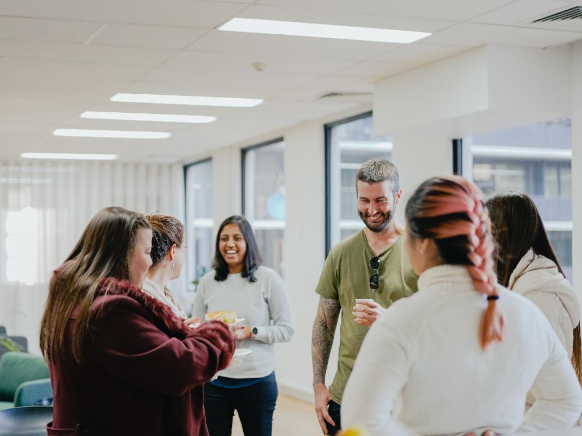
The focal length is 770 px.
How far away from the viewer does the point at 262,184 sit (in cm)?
847

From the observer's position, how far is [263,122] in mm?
7033

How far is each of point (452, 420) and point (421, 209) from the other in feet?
1.31

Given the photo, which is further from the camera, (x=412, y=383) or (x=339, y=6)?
(x=339, y=6)

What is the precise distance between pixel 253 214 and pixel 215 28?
4.96 m

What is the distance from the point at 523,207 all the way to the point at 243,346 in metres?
1.88

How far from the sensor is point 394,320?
4.59ft

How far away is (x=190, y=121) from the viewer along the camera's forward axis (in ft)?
22.6

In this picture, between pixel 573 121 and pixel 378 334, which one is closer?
pixel 378 334

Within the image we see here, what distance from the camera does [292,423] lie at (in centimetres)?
620

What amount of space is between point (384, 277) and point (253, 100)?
3.47m

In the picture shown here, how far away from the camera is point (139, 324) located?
1.93 m

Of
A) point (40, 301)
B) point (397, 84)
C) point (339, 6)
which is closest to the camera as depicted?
point (339, 6)

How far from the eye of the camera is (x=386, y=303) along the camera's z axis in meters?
2.65

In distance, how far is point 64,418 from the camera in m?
1.99

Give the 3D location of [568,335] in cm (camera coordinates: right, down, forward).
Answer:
(76, 33, 213)

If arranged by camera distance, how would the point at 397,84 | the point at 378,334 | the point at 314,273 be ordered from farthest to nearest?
the point at 314,273 → the point at 397,84 → the point at 378,334

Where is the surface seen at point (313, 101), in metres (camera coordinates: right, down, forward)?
(0.17, -0.90, 5.94)

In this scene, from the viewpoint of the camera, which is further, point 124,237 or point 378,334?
point 124,237

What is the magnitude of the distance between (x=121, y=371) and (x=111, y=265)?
0.97ft

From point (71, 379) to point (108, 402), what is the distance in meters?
0.11

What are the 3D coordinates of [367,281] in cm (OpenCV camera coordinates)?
(27, 23, 274)

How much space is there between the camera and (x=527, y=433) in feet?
5.00
